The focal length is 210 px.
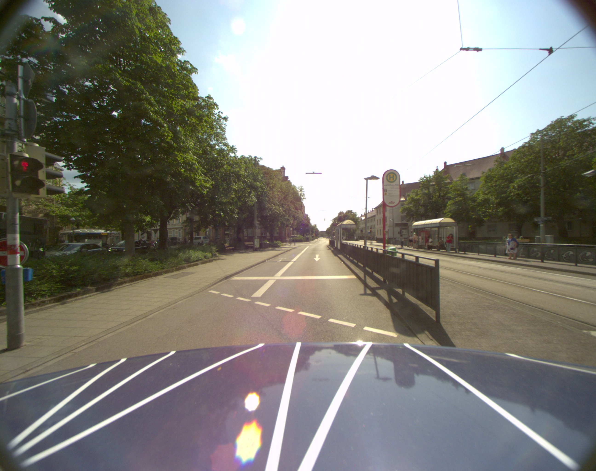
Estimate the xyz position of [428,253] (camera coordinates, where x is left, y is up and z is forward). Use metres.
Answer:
(-11.28, -1.39, 18.31)

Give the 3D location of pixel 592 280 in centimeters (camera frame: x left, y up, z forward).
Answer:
(-1022, -147, 729)

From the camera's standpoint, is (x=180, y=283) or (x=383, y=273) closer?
(x=383, y=273)

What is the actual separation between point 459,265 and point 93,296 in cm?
1567

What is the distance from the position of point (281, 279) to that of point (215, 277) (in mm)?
2795

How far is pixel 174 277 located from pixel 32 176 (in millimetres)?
6385

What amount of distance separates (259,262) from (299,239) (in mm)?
43110

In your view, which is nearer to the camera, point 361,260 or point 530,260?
point 361,260

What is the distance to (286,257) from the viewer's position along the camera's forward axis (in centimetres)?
1803

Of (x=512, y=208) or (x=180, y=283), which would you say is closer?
(x=180, y=283)

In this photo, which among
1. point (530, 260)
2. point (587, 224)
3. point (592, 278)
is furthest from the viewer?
point (587, 224)

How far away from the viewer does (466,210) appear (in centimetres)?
3235

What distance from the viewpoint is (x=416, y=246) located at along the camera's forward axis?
22819mm

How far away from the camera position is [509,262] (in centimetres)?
1196

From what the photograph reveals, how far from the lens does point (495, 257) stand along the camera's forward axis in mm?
13750

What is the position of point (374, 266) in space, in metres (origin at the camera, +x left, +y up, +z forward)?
(-2.62, -0.99, 7.30)

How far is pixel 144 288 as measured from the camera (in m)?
6.89

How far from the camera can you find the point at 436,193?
4245 centimetres

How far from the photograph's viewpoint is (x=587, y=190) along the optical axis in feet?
64.0

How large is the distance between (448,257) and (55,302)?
1954 centimetres

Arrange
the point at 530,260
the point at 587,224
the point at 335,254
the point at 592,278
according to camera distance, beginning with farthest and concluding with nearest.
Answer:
1. the point at 587,224
2. the point at 335,254
3. the point at 530,260
4. the point at 592,278

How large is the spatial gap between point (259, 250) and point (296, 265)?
429 inches

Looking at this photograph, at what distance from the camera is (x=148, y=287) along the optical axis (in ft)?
23.1
